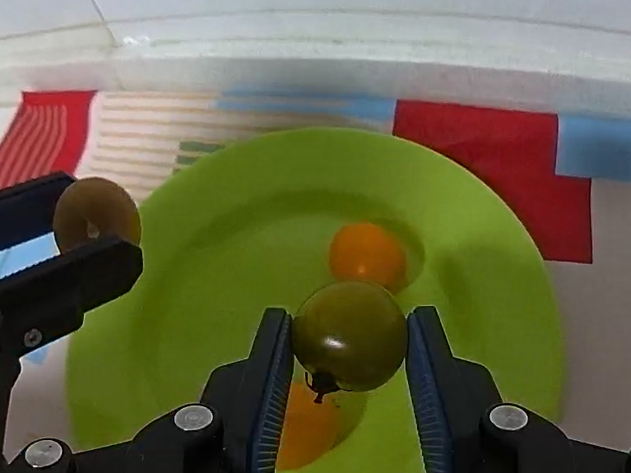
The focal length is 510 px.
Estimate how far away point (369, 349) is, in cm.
10.5
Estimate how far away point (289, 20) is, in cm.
26.1
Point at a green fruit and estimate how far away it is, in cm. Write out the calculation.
Position in the image: (348, 334)
Edge pixels: (292, 340), (406, 332)
Size in the image = sqrt((406 - 292)^2 + (340 - 332)^2) = 114 px
Physical size ≈ 2.5 cm
Distance = focal length * physical size / size in the image = 510 * 2.5 / 114 = 11.2 cm
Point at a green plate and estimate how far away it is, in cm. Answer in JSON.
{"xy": [238, 230], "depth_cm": 24.5}
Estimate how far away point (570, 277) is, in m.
0.213
